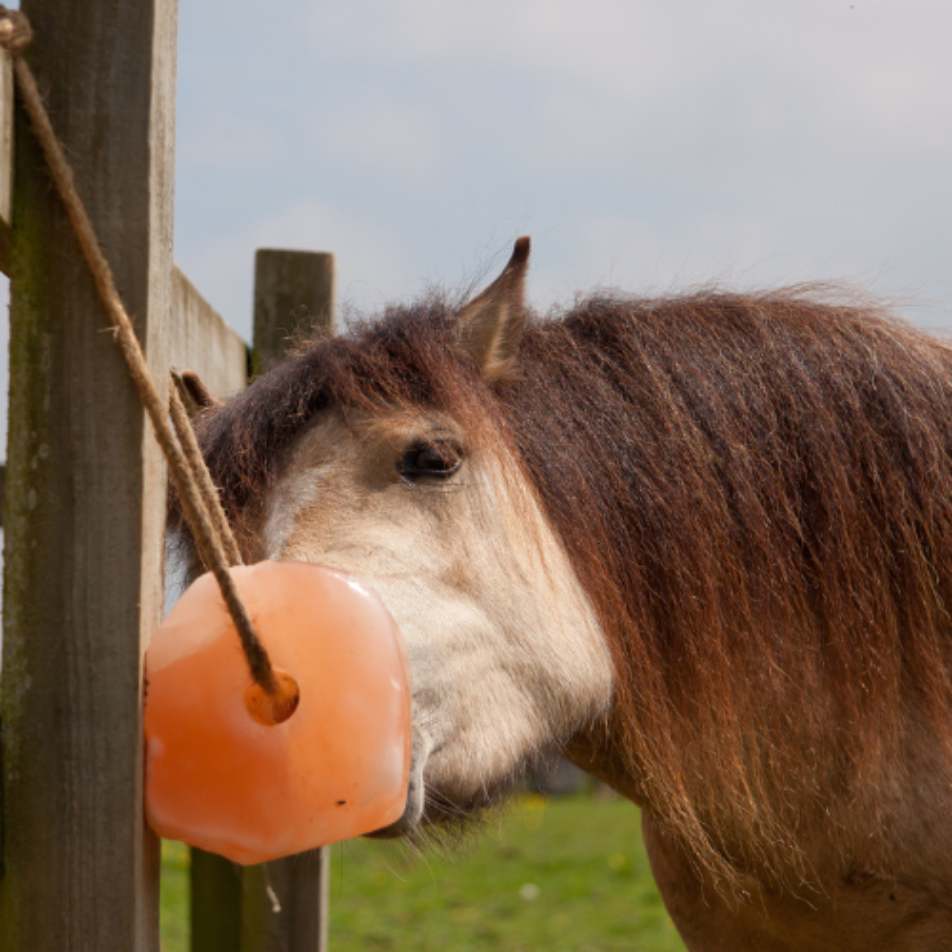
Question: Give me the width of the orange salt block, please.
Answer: Approximately 17.1 cm.

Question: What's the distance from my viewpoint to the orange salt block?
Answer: Approximately 90.0 cm.

